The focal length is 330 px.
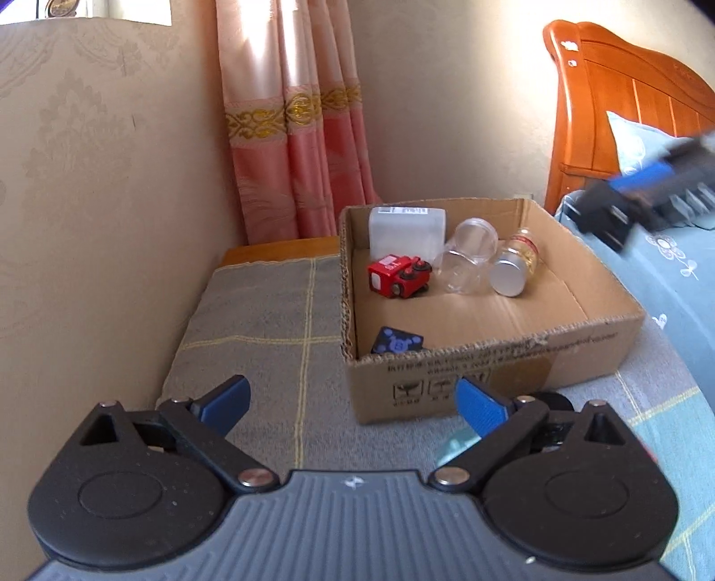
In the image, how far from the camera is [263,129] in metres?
0.443

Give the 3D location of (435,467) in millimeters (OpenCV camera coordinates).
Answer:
(57, 120, 212)

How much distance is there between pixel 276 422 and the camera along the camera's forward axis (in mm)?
244

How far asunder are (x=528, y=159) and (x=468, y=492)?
1.282 m

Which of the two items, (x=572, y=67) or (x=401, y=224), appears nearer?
(x=401, y=224)

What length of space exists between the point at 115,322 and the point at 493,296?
1.199 feet

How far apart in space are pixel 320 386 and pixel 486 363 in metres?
0.140

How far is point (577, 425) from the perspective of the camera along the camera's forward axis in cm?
7.2

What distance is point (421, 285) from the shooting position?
1.099 feet

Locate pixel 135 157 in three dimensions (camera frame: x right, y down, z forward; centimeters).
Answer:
(-22.2, -14.4, 25.9)

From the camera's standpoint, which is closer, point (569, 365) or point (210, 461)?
point (210, 461)

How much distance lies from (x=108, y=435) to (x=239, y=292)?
316mm

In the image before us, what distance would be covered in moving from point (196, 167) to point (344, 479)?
45.9 cm

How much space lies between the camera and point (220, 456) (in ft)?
0.216

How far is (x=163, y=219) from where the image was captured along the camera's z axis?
0.324m

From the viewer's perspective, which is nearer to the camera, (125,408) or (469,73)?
(125,408)

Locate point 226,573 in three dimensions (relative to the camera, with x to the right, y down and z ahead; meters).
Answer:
(-0.019, 0.040, 0.034)

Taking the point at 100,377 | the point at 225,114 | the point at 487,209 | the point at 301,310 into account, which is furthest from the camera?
the point at 225,114

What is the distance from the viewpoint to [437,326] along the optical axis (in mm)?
299

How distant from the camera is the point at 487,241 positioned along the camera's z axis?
13.74 inches

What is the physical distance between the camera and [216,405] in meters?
0.103

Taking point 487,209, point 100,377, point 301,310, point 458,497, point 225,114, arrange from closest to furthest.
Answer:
1. point 458,497
2. point 100,377
3. point 301,310
4. point 487,209
5. point 225,114

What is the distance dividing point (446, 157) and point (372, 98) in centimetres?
32.4
